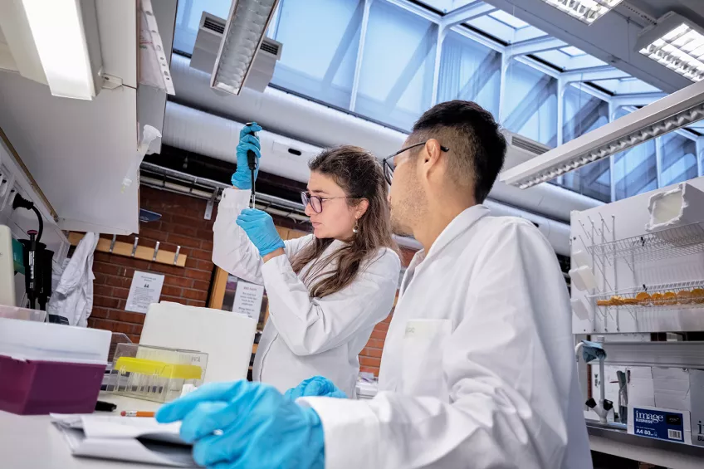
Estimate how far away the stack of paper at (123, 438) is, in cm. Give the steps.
Opposite edges: (59, 430), (191, 446)
Actual size ≈ 16.8 cm
Size in pixels = sqrt((191 - 59)^2 + (446 - 430)^2) = 133 px
Focal length ≈ 480 px
Depth = focal length * actual size / size in pixels = 480 * 16.8 / 133 = 60.6 cm
